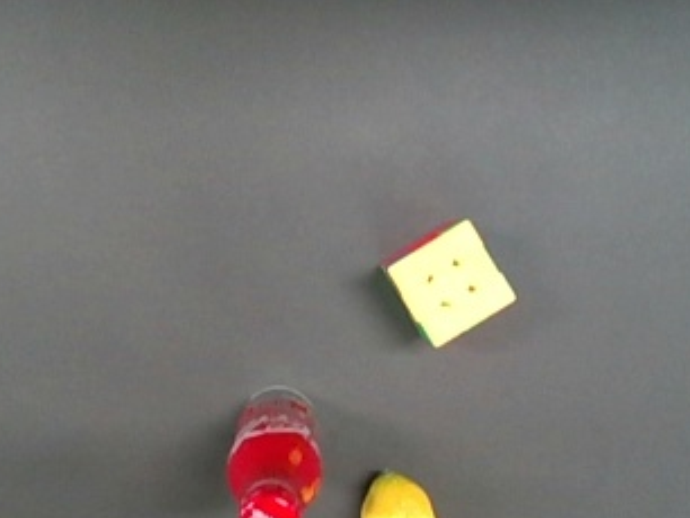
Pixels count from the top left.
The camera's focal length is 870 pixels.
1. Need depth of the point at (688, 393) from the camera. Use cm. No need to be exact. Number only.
59
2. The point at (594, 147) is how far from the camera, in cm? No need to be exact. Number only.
58
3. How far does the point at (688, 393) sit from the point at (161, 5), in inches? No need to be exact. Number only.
17
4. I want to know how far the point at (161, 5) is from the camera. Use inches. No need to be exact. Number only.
22
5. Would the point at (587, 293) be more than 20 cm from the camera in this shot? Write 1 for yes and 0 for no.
1
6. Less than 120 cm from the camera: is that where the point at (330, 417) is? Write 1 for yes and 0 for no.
1
